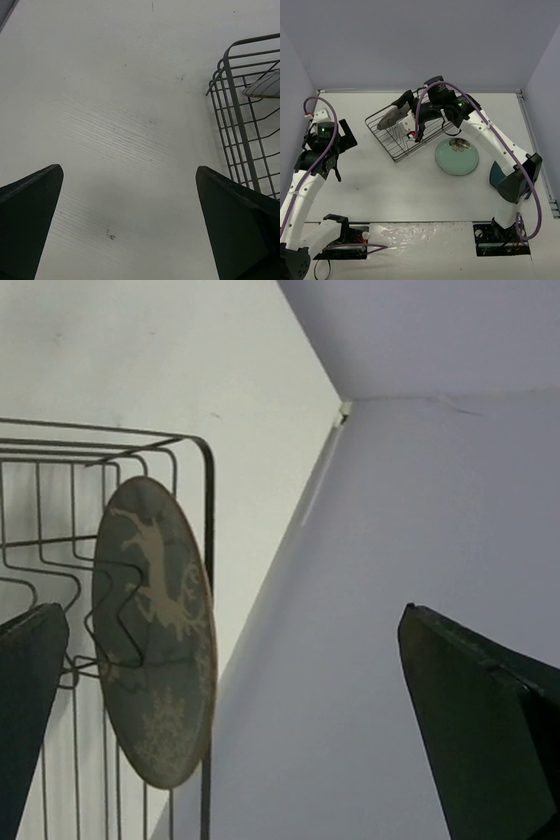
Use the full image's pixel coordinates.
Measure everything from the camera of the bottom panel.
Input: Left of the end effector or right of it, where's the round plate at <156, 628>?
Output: left
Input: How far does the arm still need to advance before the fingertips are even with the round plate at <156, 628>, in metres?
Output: 0.115
